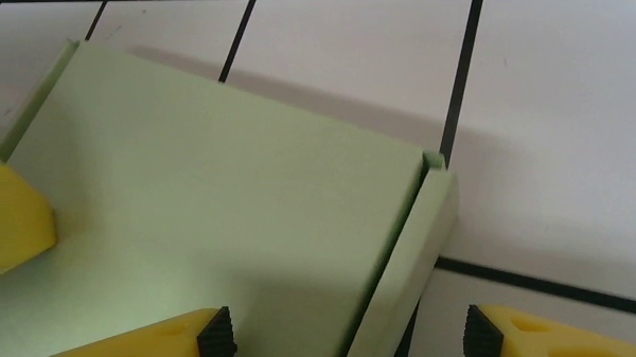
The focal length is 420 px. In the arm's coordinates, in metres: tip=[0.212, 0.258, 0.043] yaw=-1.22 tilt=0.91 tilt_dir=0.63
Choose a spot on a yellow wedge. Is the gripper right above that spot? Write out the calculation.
Yellow wedge: at (19, 218)
Spot straight below the gripper: (349, 329)
Error right in the picture ≈ -0.089 m
Error up in the picture ≈ 0.031 m
Picture right, in the arm's axes = (cos(yaw), sin(yaw)) = (cos(-1.22), sin(-1.22)) = (0.344, -0.939)
Picture up, in the arm's axes = (-sin(yaw), cos(yaw)) = (0.939, 0.344)
Move = error right × picture right + error up × picture up = -0.089 × (0.344, -0.939) + 0.031 × (0.939, 0.344) = (-0.002, 0.094) m
Goal = tip + move = (0.212, 0.258) + (-0.002, 0.094) = (0.210, 0.352) m
Length of the move = √((-0.002)² + 0.094²) = 0.094 m
Lined up (within 0.02 m)? 0.094 ≥ 0.02, so no
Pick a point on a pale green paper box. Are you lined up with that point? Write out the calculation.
Pale green paper box: at (224, 202)
Spot straight below the gripper: (349, 329)
Error right in the picture ≈ -0.034 m
Error up in the picture ≈ 0.034 m
Picture right, in the arm's axes = (cos(yaw), sin(yaw)) = (cos(-1.22), sin(-1.22)) = (0.344, -0.939)
Picture up, in the arm's axes = (-sin(yaw), cos(yaw)) = (0.939, 0.344)
Move = error right × picture right + error up × picture up = -0.034 × (0.344, -0.939) + 0.034 × (0.939, 0.344) = (0.020, 0.044) m
Goal = tip + move = (0.212, 0.258) + (0.020, 0.044) = (0.232, 0.302) m
Length of the move = √(0.020² + 0.044²) = 0.048 m
Lined up (within 0.02 m)? 0.048 ≥ 0.02, so no
